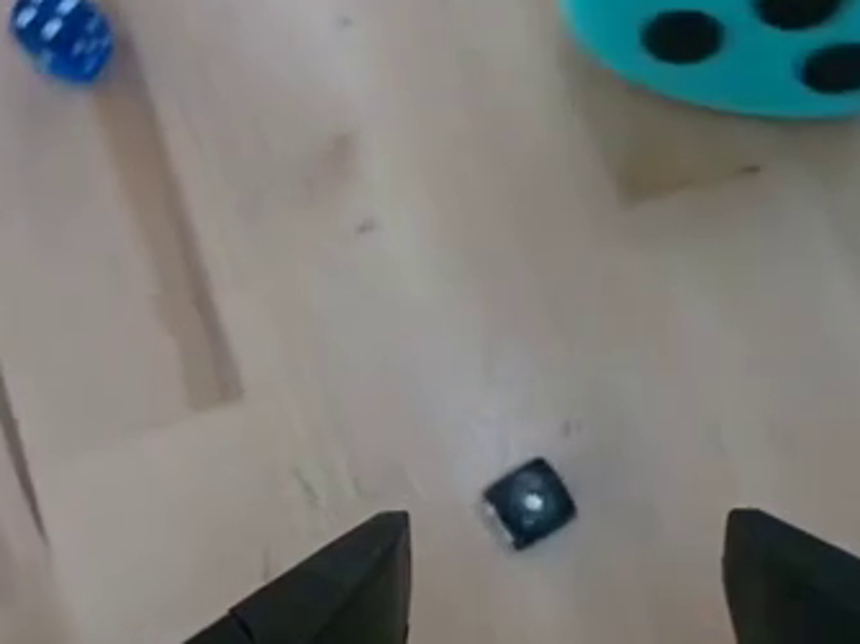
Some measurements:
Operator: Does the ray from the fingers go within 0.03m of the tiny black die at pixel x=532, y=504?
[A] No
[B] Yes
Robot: B
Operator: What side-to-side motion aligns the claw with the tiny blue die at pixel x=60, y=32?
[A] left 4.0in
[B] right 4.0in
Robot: A
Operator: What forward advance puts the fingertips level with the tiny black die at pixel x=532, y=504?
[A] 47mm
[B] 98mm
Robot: A
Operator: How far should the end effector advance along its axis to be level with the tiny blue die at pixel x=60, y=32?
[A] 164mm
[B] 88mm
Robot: B
